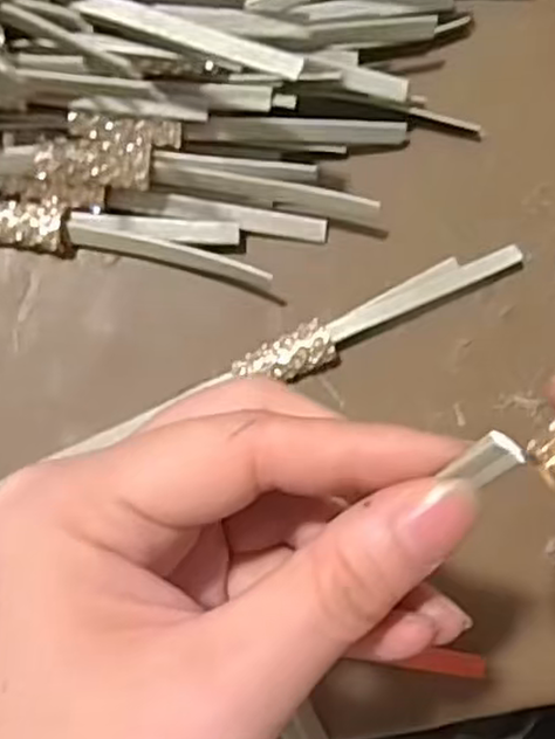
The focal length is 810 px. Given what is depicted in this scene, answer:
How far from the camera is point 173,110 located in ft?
0.885

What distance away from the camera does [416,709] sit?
10.82 inches

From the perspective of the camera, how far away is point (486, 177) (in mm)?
299

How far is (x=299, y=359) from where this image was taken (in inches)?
10.98

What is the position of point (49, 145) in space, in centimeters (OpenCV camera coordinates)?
(-7.2, -7.2, 27.0)

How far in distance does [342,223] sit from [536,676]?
17.6 cm

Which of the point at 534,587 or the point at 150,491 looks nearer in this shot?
the point at 150,491

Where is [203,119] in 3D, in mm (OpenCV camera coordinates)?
(-24, -82, 273)

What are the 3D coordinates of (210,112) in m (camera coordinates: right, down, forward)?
(-0.022, -0.085, 0.275)

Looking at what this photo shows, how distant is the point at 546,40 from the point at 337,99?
92 mm

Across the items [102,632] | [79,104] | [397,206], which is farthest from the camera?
[397,206]

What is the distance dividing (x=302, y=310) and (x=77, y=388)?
0.267 ft

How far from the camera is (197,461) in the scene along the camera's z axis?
0.152 m

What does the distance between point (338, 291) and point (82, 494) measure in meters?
0.159

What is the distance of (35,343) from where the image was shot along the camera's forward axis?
283mm

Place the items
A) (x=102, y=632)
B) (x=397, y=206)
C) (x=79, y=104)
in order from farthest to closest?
(x=397, y=206)
(x=79, y=104)
(x=102, y=632)

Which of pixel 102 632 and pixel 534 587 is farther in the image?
pixel 534 587

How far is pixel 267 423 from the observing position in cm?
15.4

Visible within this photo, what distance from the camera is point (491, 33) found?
0.305m

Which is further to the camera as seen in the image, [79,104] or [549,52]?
[549,52]

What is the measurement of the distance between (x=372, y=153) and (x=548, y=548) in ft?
0.518

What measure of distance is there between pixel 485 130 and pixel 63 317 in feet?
0.550

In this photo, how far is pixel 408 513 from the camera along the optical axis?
0.150 m
